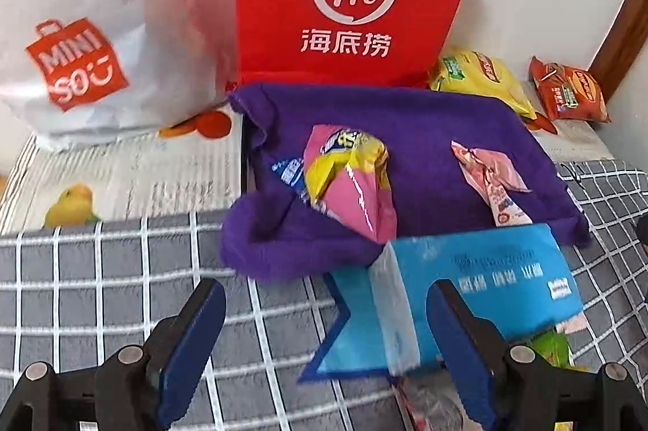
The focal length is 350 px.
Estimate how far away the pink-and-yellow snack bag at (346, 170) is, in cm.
27.3
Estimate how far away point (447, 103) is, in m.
0.41
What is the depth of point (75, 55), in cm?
24.1
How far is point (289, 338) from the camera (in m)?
0.23
